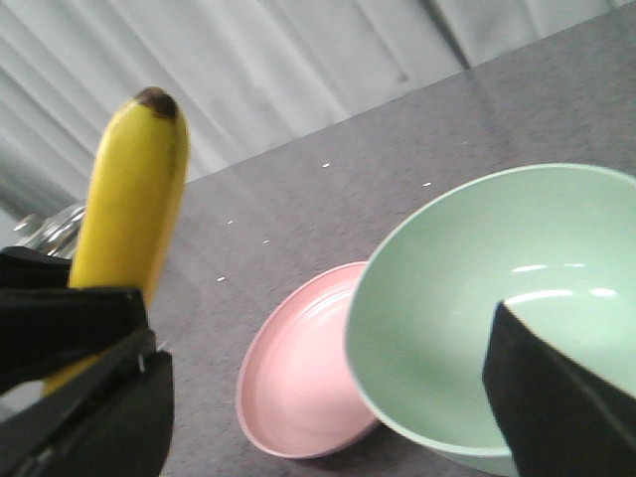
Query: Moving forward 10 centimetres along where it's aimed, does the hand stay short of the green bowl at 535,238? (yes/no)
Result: Yes.
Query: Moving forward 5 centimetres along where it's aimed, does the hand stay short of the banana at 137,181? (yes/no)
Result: Yes.
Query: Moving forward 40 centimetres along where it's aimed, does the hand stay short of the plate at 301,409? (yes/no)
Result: No.
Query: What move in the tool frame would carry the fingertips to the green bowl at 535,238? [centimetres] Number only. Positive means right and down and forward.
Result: (15.1, 5.8, 22.6)
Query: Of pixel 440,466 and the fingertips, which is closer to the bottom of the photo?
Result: Pixel 440,466.
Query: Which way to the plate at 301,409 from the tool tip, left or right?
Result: left
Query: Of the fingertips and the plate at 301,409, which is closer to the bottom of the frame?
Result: The plate at 301,409.
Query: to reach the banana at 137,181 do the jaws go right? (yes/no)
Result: No.
